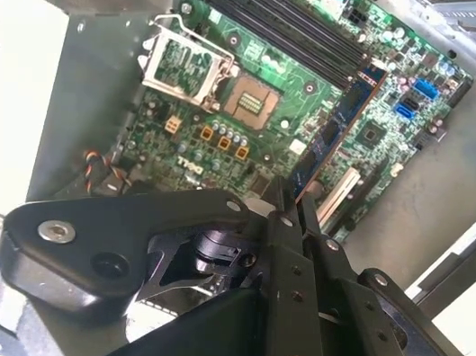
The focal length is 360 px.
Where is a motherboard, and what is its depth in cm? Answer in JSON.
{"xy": [247, 72], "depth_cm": 30.5}
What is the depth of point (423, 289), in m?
0.23
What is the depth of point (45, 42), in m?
0.17
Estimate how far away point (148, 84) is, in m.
0.29
